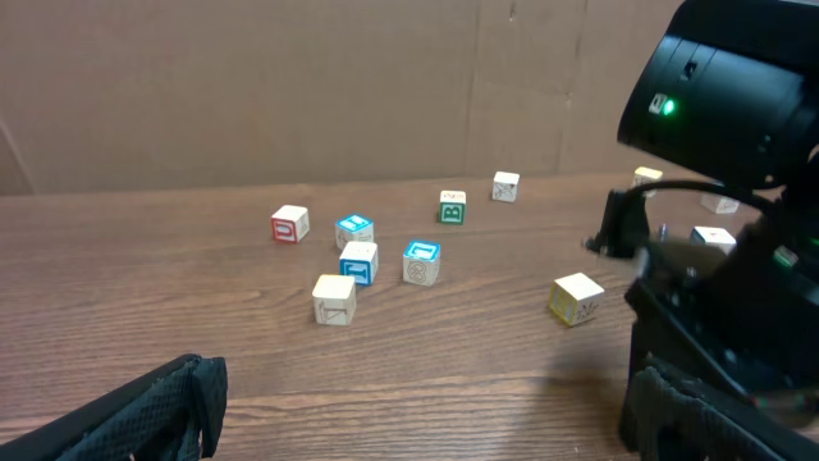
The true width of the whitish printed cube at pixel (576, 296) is 4.3 centimetres.
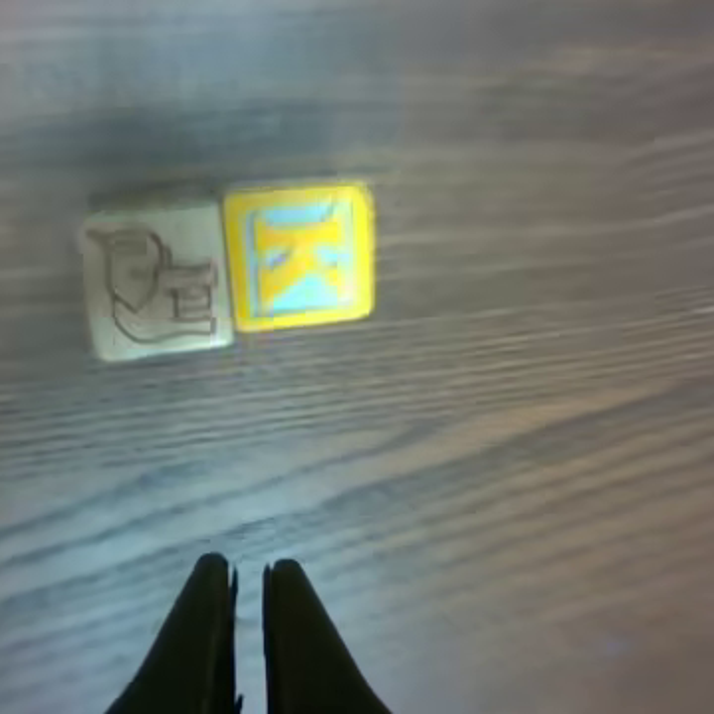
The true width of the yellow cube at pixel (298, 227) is 3.1 centimetres.
